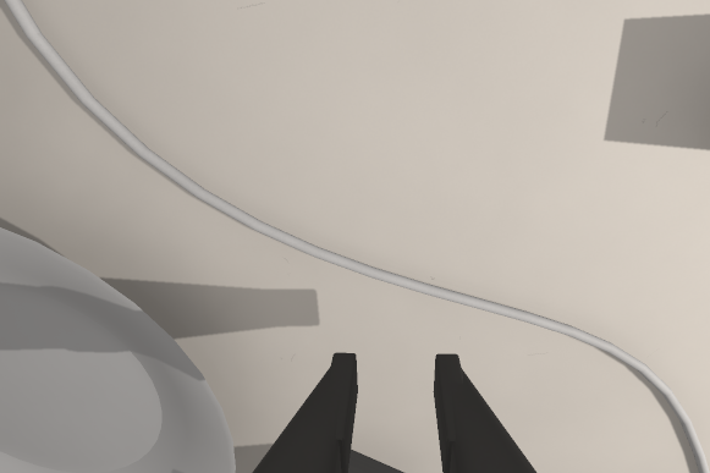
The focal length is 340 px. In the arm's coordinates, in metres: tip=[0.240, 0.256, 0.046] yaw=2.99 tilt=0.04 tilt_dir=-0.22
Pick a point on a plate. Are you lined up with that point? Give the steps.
Plate: pixel (98, 391)
Spot straight below the gripper: (398, 305)
Offset right in the image: about -0.153 m
Offset up in the image: about -0.056 m
Image right, in the arm's axes = (cos(yaw), sin(yaw)) = (cos(2.99), sin(2.99)) = (-0.989, 0.151)
Image up, in the arm's axes = (-sin(yaw), cos(yaw)) = (-0.151, -0.989)
Move = offset right * image right + offset up * image up = -0.153 * (-0.989, 0.151) + (-0.056) * (-0.151, -0.989) = (0.160, 0.032) m
New position = tip + move = (0.240, 0.256) + (0.160, 0.032) = (0.400, 0.288) m
Length of the move = sqrt(0.160^2 + 0.032^2) = 0.163 m
Lined up (within 0.02 m)? 0.163 >= 0.02, so no
